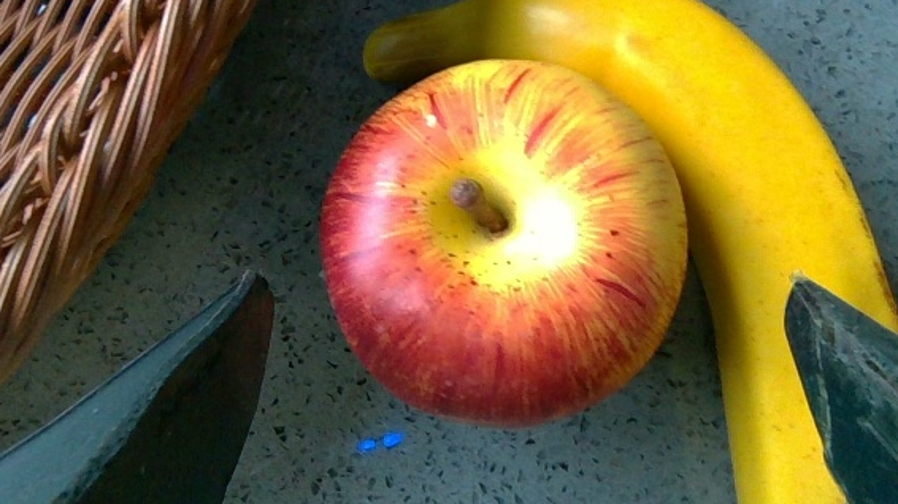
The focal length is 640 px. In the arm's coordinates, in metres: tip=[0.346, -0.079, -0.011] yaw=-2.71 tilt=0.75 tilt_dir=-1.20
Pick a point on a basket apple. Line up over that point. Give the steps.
Basket apple: at (506, 238)
Going straight down, the gripper lands at: (516, 296)
Gap right in the image ≈ -0.001 m
Gap up in the image ≈ 0.010 m
Image right, in the arm's axes = (cos(yaw), sin(yaw)) = (cos(-2.71), sin(-2.71)) = (-0.908, -0.418)
Image up, in the arm's axes = (-sin(yaw), cos(yaw)) = (0.418, -0.908)
Move = gap right * image right + gap up * image up = -0.001 * (-0.908, -0.418) + 0.010 * (0.418, -0.908) = (0.005, -0.009) m
Target = tip + move = (0.346, -0.079) + (0.005, -0.009) = (0.351, -0.088) m
Length of the move = sqrt(0.005^2 + (-0.009)^2) = 0.010 m
Already lined up (within 0.02 m)? 0.010 < 0.02, so yes
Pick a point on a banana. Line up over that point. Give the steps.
Banana: at (771, 198)
Going straight down, the gripper lands at: (516, 296)
Gap right in the image ≈ 0.059 m
Gap up in the image ≈ 0.022 m
Image right, in the arm's axes = (cos(yaw), sin(yaw)) = (cos(-2.71), sin(-2.71)) = (-0.908, -0.418)
Image up, in the arm's axes = (-sin(yaw), cos(yaw)) = (0.418, -0.908)
Move = gap right * image right + gap up * image up = 0.059 * (-0.908, -0.418) + 0.022 * (0.418, -0.908) = (-0.044, -0.045) m
Target = tip + move = (0.346, -0.079) + (-0.044, -0.045) = (0.302, -0.124) m
Length of the move = sqrt((-0.044)^2 + (-0.045)^2) = 0.063 m
Already lined up (within 0.02 m)? 0.063 >= 0.02, so no
